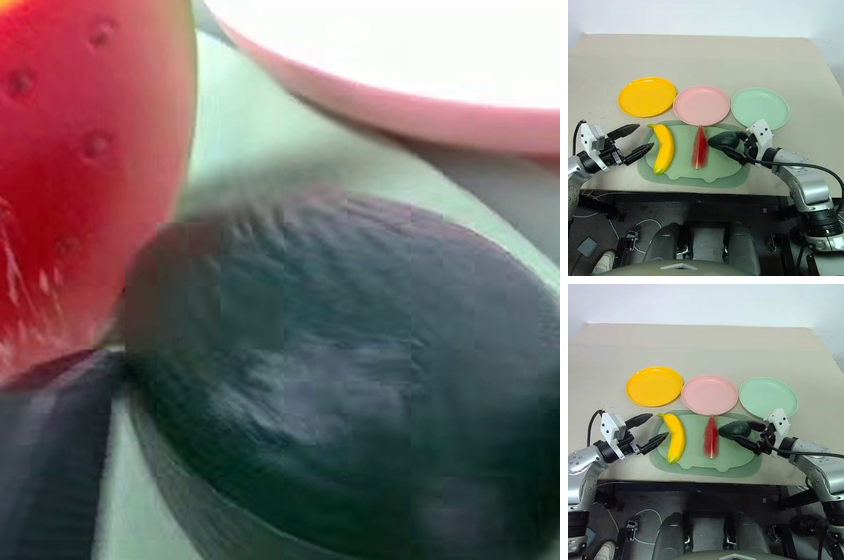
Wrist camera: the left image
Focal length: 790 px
The straight-line distance between the surface at (x=413, y=517) and the surface at (x=209, y=306) is 3.5 centimetres.
Taking depth into account, the avocado at (x=354, y=399) and the surface at (x=114, y=187) are 7.5 centimetres apart.
The depth of the avocado at (x=354, y=399) is 8.0 centimetres.
The distance from the camera to the surface at (x=98, y=54) is 12.8 centimetres.
The range from the camera to the surface at (x=189, y=378) is 8.8 centimetres.
Measured from the camera, the closer of the surface at (x=209, y=306) and the surface at (x=114, y=187) is the surface at (x=209, y=306).
Comparing the surface at (x=156, y=318) and the surface at (x=413, y=517), the more distant object is the surface at (x=156, y=318).
